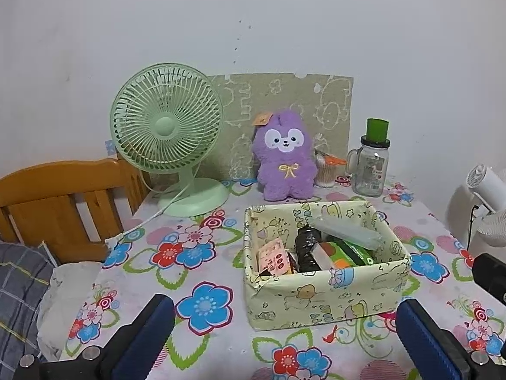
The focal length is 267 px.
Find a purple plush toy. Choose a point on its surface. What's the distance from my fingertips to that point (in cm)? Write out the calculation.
Where the fingertips would meet: at (283, 290), depth ≈ 13.1 cm
Purple plush toy: at (284, 160), depth ≈ 58.6 cm
Ahead = object depth - fingertip depth = 58.6 - 13.1 = 45.5 cm
Right of the fingertips ≈ 0.2 cm
Down from the fingertips ≈ -17.0 cm
Total distance = √(ahead² + right² + down²) = √(45.5² + 0.2² + (-17.0)²) = 48.6 cm
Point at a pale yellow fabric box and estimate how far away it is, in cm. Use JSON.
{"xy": [324, 294], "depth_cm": 28.4}
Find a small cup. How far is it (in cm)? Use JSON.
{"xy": [326, 173], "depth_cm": 66.0}
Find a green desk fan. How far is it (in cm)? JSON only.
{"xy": [170, 134], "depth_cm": 41.8}
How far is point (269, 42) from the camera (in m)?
0.54
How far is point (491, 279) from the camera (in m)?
0.11
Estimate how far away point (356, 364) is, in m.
0.28
